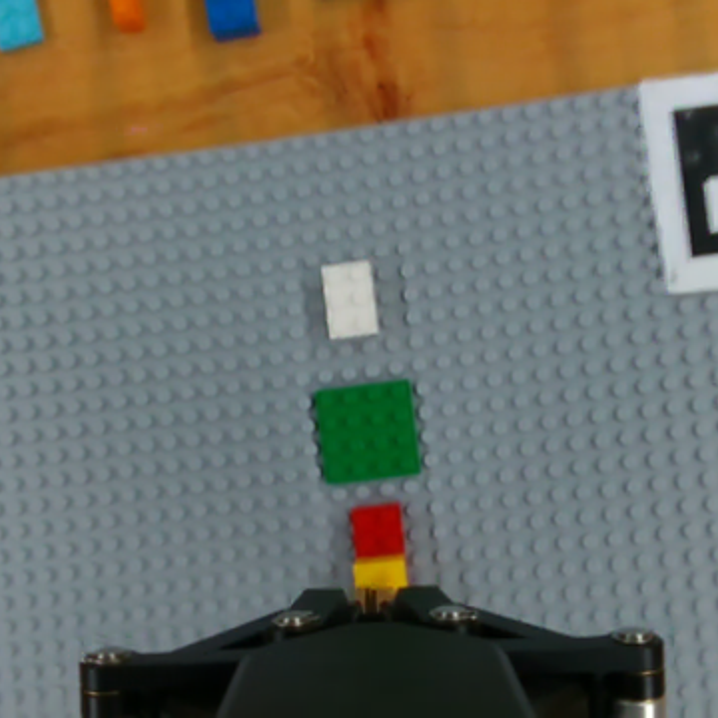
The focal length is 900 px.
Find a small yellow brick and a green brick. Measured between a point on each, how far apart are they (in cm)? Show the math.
Small yellow brick: at (377, 571), depth ≈ 28.2 cm
Green brick: at (367, 441), depth ≈ 29.5 cm
Offset across the image ≈ 4.0 cm
Depth offset = 29.5 - 28.2 = 1.3 cm
Distance = √(offset across the image² + depth offset²) = √(4.0² + 1.3²) = 4.2 cm
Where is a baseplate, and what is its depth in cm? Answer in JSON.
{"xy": [54, 509], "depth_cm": 30.7}
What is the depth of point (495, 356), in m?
0.295
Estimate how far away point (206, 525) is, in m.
0.303
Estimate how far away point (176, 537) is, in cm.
30.1
